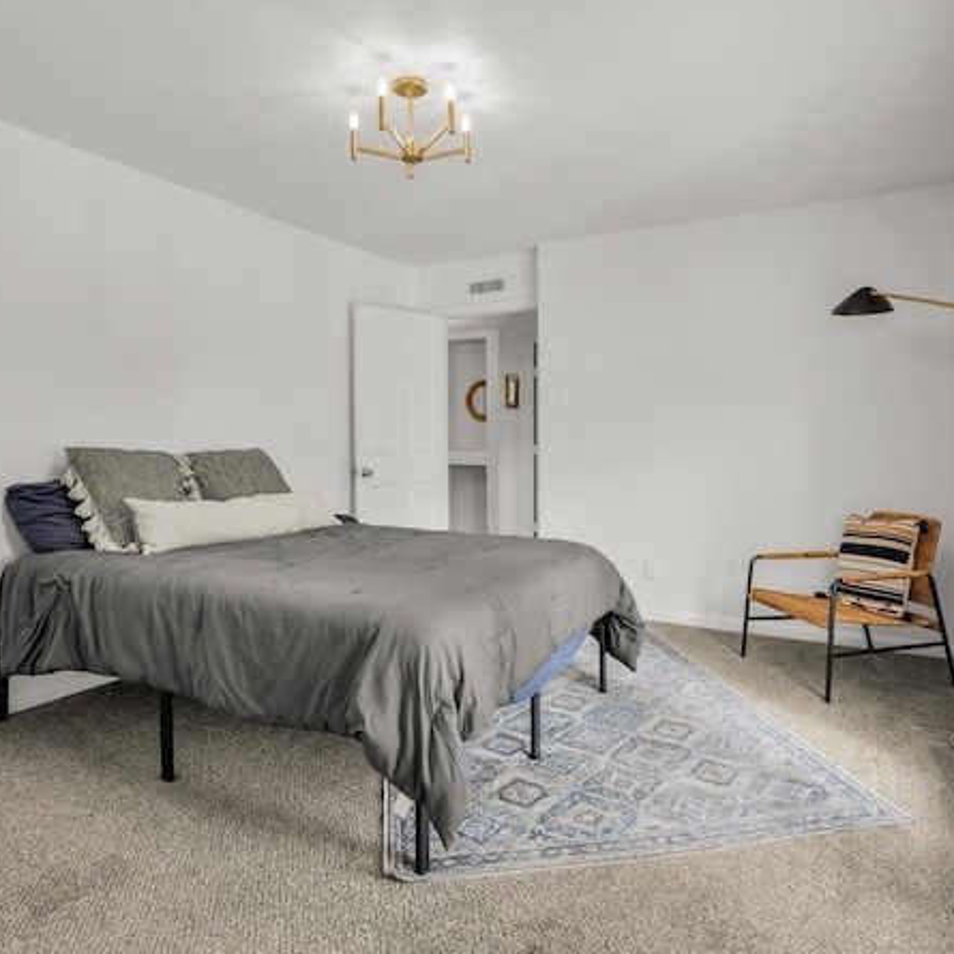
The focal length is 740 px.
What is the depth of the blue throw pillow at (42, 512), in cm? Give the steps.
Opposite edges: (5, 490), (91, 547)
True span ≈ 41.8 cm
Span in pixels = √((91 − 5)² + (547 − 490)²) = 103 px
Depth = focal length × true span / span in pixels = 740 × 41.8 / 103 = 300.3 cm
